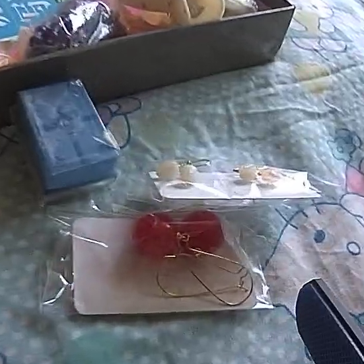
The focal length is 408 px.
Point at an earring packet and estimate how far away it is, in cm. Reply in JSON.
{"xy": [169, 265], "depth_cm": 14.7}
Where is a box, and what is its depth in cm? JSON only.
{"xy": [195, 45], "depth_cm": 20.0}
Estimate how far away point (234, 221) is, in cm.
16.9
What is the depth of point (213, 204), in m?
0.143
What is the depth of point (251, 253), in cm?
16.2
